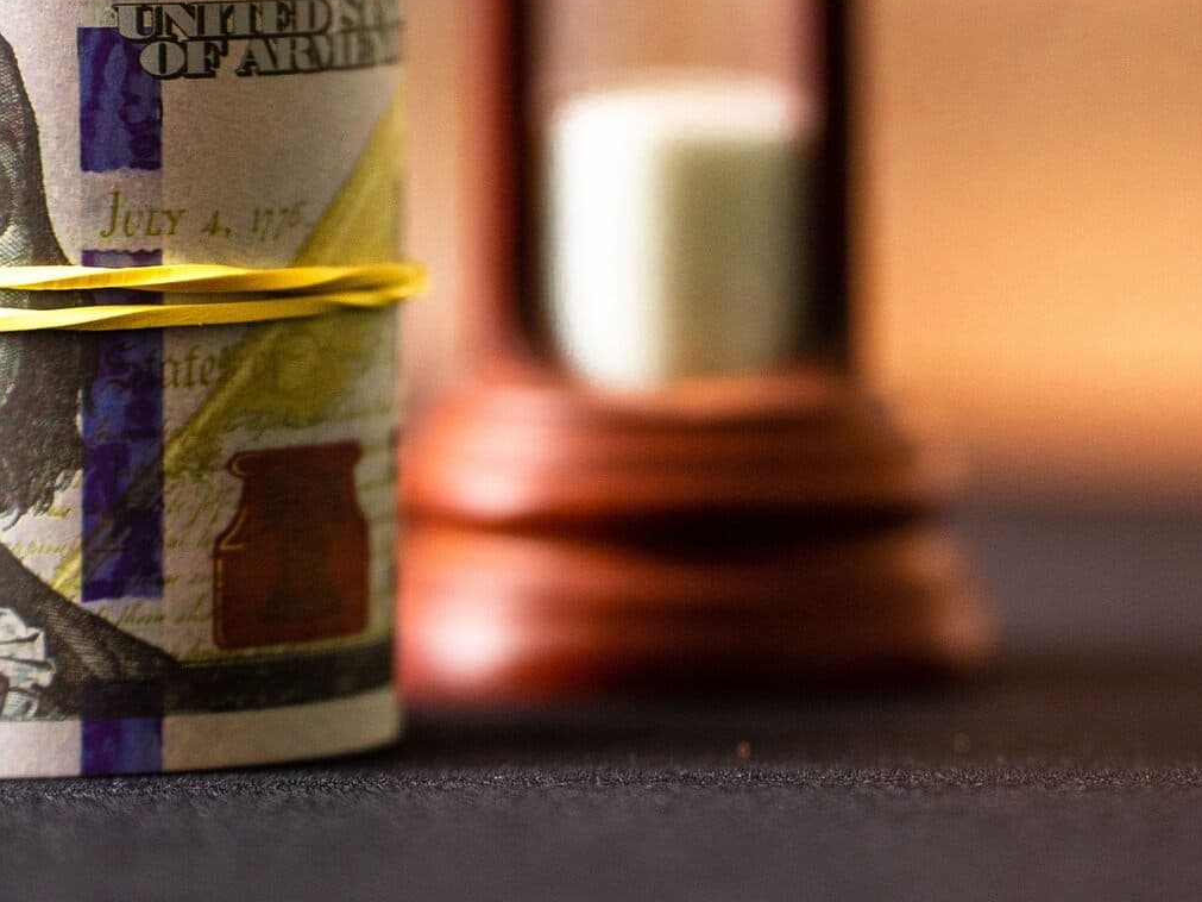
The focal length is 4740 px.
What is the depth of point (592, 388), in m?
0.39
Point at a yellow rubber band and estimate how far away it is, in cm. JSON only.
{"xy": [171, 277], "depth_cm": 33.2}
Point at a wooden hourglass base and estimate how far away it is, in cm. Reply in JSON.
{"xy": [672, 544], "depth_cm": 38.2}
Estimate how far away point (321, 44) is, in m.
0.34
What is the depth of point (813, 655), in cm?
38.0
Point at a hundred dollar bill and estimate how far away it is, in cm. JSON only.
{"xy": [80, 149], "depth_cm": 33.2}
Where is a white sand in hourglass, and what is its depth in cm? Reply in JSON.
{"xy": [678, 226], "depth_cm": 39.0}
